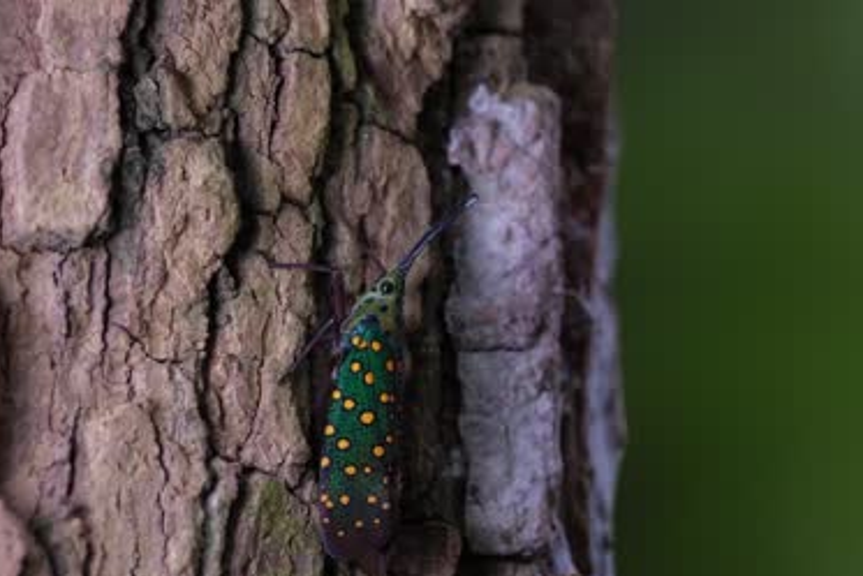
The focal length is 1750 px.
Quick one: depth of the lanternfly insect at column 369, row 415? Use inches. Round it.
It's about 8 in away.
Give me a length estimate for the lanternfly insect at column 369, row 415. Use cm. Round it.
I'd guess 4 cm.
